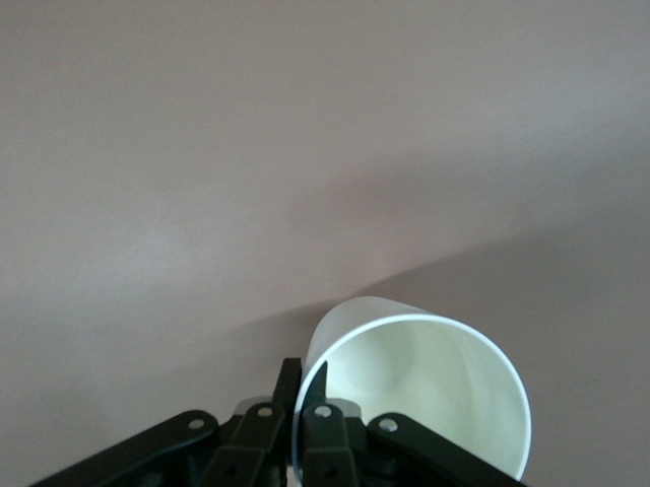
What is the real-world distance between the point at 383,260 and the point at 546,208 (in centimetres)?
9.8

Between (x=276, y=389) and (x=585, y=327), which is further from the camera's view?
(x=585, y=327)

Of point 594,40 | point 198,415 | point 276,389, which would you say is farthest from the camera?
point 594,40

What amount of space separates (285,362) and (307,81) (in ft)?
0.500

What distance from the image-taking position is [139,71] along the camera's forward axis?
219 millimetres

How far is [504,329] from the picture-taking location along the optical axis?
0.229 meters

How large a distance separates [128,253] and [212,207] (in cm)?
5.6

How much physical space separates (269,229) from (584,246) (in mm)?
182

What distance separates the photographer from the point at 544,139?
222mm

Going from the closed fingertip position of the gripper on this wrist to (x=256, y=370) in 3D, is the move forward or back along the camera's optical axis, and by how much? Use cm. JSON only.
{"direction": "forward", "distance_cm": 6.6}

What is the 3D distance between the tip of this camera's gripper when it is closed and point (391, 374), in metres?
0.060

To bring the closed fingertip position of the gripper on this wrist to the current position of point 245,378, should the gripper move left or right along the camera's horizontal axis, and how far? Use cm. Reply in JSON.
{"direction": "left", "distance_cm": 3.8}

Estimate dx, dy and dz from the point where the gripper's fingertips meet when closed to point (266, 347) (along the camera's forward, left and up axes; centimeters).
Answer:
(6.5, 2.6, 0.4)

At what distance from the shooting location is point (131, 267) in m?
0.226

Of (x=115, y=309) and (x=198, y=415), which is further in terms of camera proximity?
(x=115, y=309)

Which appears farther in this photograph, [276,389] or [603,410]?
[603,410]

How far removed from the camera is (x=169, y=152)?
222 millimetres

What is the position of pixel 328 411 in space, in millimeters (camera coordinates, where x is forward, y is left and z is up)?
(121, 0, -50)

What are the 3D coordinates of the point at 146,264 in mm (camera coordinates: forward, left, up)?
(226, 105, -9)

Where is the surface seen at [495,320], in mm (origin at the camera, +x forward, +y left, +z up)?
(229, -97, -42)

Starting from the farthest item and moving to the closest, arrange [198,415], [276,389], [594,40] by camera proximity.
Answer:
[594,40] > [276,389] > [198,415]

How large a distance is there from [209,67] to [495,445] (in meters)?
0.228

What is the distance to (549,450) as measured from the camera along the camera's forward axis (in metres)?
0.234

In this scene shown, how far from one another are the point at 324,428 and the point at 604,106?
23.2 cm

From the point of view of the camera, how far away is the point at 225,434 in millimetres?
116

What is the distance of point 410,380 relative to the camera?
201mm

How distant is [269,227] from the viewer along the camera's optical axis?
0.225m
